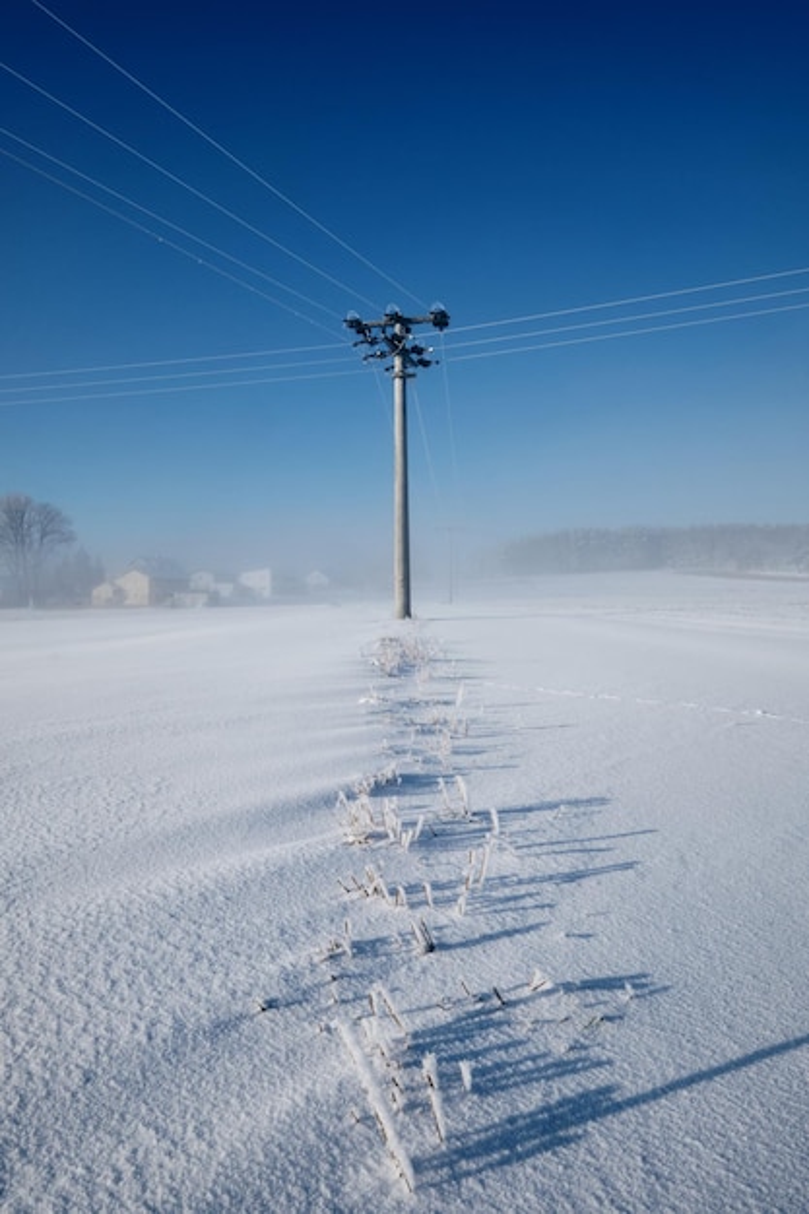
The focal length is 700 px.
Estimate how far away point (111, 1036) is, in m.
1.190
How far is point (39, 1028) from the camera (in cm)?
119.3
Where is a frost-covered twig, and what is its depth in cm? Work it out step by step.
Pixel: (379, 1108)
Edges: (342, 1021), (414, 1189)
Size in pixels = sqrt((414 - 342)^2 + (1189 - 1021)^2) = 183 px
Actual size: about 30.0 cm
Distance from the camera = focal length * actual size / size in pixels = 700 * 30.0 / 183 = 114.8 cm
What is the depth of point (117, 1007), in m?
1.204
